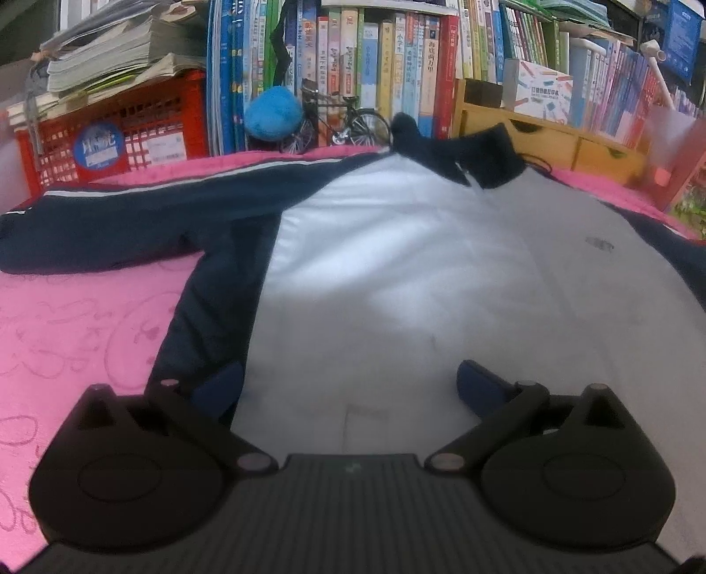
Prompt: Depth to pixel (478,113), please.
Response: I'd say 16.4 in.

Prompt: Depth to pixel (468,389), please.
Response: I'd say 4.6 in.

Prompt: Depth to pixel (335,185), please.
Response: I'd say 11.6 in.

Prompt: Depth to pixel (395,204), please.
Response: I'd say 10.6 in.

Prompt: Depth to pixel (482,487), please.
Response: I'd say 1.9 in.

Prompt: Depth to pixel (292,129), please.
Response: I'd say 15.4 in.

